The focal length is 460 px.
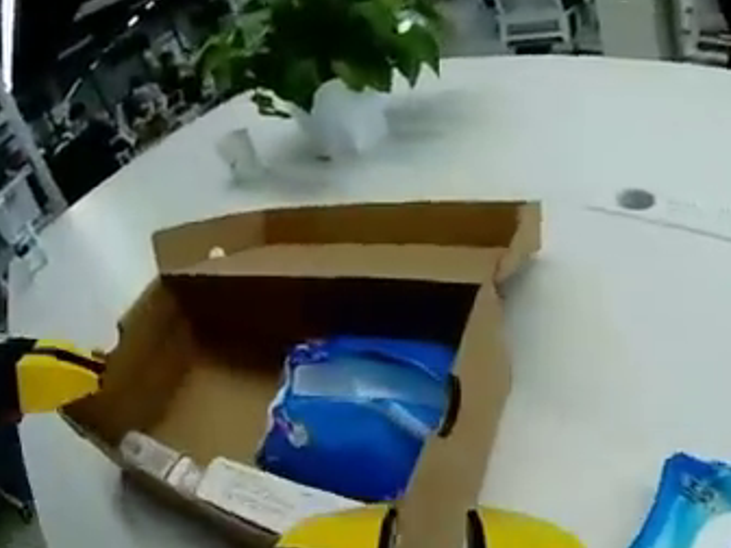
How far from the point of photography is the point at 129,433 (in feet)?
1.05

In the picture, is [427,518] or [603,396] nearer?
[427,518]

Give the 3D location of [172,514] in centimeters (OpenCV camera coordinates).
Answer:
(-14.7, 17.2, 28.4)

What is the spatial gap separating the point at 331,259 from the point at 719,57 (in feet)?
9.94

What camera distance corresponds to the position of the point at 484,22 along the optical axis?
13.516 ft

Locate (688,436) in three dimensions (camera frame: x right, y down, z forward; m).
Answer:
(0.183, 0.094, 0.204)

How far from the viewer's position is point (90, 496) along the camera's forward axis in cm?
31.9

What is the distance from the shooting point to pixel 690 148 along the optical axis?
17.21 inches

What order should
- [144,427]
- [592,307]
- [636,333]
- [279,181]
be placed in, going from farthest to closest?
[279,181], [144,427], [592,307], [636,333]

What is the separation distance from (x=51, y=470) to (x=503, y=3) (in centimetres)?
339.8

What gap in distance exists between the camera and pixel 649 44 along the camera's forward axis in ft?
7.37

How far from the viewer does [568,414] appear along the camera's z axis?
25.0cm

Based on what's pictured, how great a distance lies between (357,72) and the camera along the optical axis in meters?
0.58

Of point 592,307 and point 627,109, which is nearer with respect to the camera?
point 592,307

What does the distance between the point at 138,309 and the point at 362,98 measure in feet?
1.54

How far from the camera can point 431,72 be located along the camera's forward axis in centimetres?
103.1

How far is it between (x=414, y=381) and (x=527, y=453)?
82mm

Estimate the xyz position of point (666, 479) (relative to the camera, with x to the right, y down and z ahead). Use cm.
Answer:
(13.5, 9.5, 16.1)

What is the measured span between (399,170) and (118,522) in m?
0.52

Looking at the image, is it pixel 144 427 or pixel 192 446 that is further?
pixel 144 427

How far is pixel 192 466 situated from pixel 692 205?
485 mm

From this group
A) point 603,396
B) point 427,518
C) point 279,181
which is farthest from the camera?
point 279,181

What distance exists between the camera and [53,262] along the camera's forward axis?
0.93m
